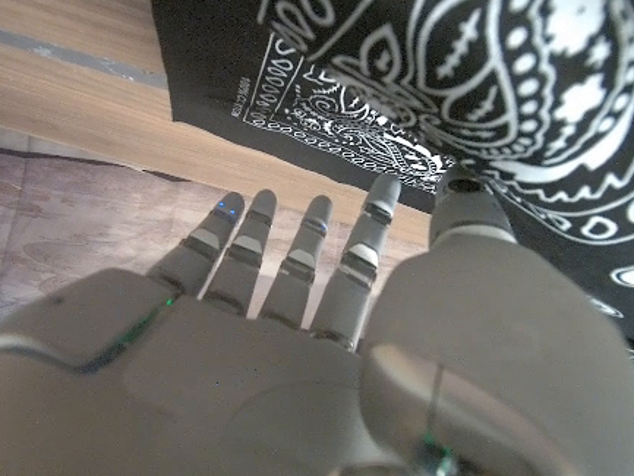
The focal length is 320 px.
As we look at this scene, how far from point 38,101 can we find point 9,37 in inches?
4.55

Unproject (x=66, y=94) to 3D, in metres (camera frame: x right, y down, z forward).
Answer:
(-0.206, -0.109, 0.256)

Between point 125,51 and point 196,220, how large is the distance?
0.938ft

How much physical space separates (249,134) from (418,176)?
12.9cm

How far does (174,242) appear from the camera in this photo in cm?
43.9

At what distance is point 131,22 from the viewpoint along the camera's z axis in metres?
0.154

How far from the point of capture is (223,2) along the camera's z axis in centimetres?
12.6

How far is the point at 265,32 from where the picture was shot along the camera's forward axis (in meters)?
0.138

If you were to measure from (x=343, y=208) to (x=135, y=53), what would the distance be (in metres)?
0.269

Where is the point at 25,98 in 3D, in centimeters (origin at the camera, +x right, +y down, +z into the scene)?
(-26.8, -11.8, 28.4)

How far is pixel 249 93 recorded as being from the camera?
189 mm

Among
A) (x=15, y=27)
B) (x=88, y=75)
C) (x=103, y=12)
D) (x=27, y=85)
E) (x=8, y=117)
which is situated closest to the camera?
(x=103, y=12)

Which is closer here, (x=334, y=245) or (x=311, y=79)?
(x=311, y=79)

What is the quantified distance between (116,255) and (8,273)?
156 millimetres

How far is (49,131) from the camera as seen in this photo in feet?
1.221

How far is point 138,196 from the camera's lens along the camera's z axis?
443mm

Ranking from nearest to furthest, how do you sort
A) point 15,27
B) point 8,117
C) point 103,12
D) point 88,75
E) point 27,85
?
point 103,12 → point 15,27 → point 88,75 → point 27,85 → point 8,117

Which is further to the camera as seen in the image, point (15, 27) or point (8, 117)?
point (8, 117)

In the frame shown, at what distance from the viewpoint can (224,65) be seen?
6.58 inches

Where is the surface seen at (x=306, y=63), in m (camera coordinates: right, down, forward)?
(-0.005, -0.074, 0.151)

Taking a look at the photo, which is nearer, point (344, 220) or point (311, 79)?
point (311, 79)

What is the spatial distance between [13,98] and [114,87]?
0.158 meters

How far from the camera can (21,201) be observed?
439mm
